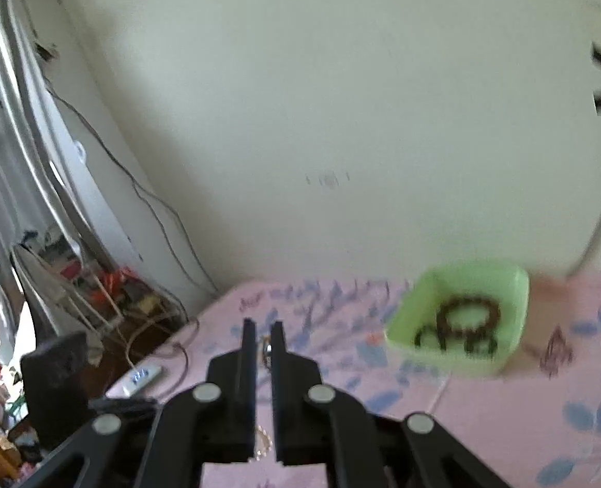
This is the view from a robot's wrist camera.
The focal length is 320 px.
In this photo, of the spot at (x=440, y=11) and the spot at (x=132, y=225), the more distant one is the spot at (x=132, y=225).
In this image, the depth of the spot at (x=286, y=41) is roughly three hundred ninety-nine millimetres.
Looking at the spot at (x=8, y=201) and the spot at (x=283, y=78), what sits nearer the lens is the spot at (x=283, y=78).
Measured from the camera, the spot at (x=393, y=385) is three hundred fifty-nine millimetres away.
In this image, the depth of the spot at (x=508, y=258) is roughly three hundred eighty-five millimetres.
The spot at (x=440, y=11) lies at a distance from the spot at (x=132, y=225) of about eight hundred sixty-eight millimetres.
